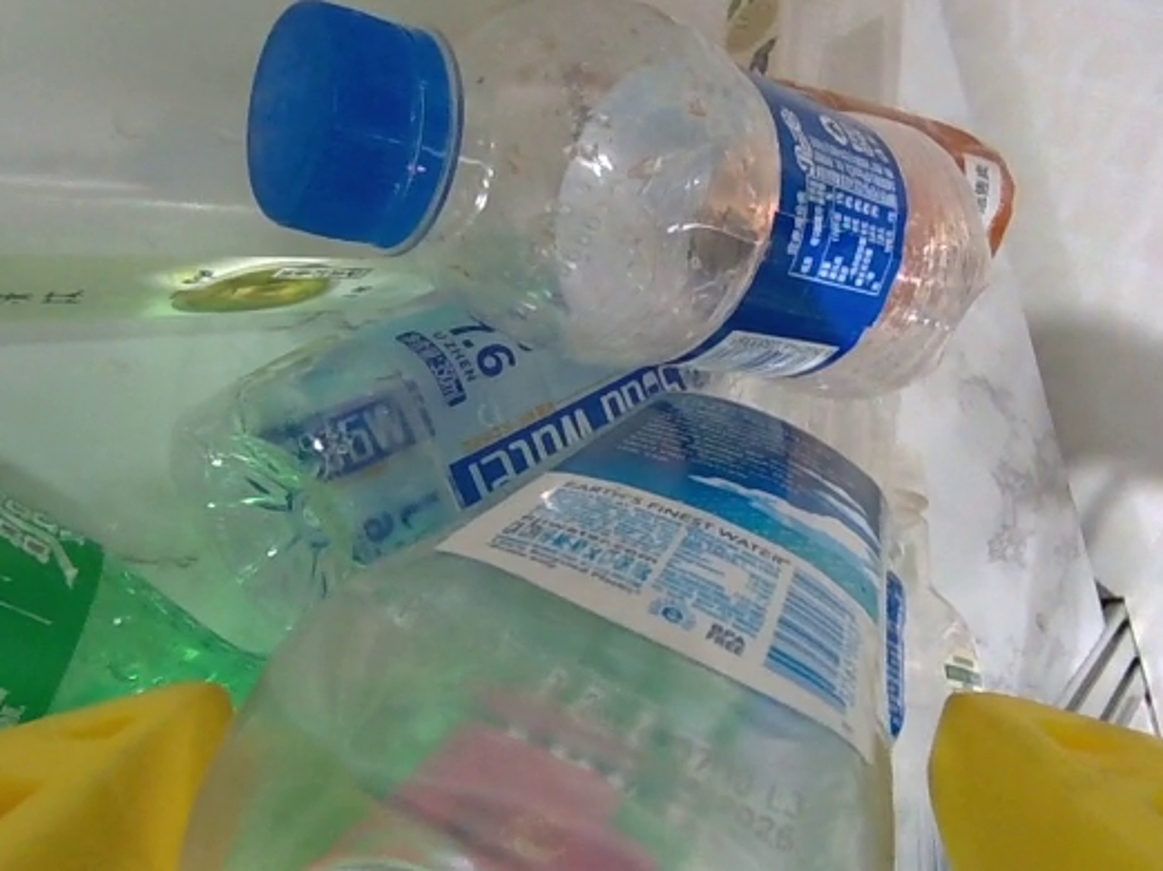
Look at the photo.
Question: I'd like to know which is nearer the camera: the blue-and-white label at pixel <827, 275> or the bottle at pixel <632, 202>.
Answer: the bottle

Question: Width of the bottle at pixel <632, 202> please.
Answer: about 2.1 in

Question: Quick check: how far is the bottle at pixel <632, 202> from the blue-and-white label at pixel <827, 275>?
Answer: about 1.8 in

